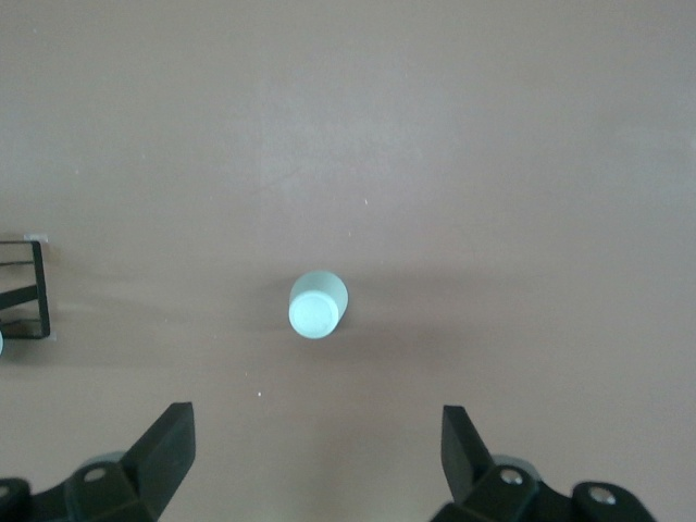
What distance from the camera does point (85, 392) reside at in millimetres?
577

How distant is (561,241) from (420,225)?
0.186 m

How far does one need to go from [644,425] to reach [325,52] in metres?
0.657

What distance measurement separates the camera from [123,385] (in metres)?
0.576

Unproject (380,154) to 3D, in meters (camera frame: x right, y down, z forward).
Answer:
(0.037, -0.135, 0.528)

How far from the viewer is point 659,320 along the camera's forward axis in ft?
1.832

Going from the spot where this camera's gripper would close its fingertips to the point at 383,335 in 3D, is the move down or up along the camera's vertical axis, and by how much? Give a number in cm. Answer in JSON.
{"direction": "down", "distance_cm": 3.8}

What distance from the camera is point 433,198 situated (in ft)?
1.759

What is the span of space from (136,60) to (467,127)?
0.416 m

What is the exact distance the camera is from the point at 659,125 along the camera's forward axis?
20.53 inches

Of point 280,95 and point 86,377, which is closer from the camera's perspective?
point 280,95

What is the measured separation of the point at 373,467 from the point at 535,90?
0.543 m

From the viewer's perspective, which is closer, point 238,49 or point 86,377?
point 238,49

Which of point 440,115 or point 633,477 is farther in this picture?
point 633,477

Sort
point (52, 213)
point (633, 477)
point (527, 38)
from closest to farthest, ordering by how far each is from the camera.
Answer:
1. point (527, 38)
2. point (52, 213)
3. point (633, 477)

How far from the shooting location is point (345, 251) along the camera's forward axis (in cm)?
54.7

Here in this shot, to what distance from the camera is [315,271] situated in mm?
551

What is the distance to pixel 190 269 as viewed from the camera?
551mm

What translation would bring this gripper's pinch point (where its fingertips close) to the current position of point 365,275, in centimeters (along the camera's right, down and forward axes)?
(3.1, -4.3, 38.8)

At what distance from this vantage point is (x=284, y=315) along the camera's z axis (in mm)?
560

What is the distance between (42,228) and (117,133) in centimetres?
16.2

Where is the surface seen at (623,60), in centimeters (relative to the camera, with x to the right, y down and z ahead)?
(33.4, -24.8, 51.0)

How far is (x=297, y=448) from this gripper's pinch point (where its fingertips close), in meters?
0.474

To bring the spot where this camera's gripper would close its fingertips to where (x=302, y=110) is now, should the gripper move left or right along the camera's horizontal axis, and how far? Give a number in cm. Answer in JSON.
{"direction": "left", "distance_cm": 4.9}

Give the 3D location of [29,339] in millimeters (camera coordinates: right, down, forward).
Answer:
(-430, 103, 558)

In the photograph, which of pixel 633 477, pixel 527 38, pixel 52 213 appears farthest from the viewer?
pixel 633 477

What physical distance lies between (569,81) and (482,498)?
0.555 m
